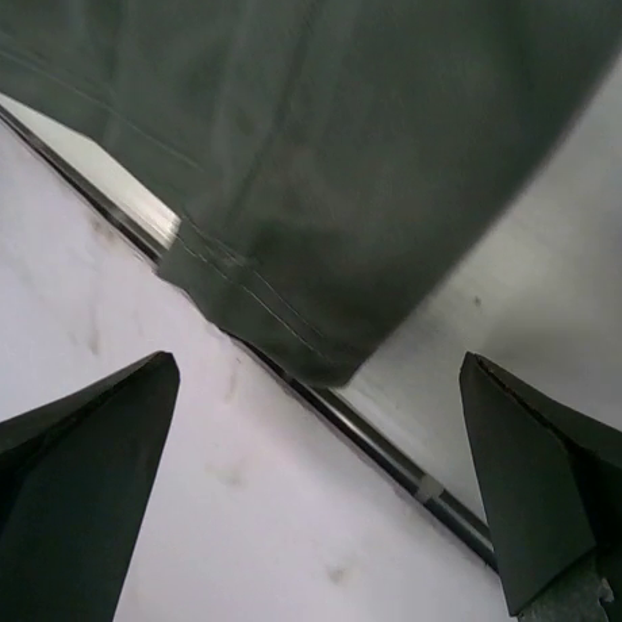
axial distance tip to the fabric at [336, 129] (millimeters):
37
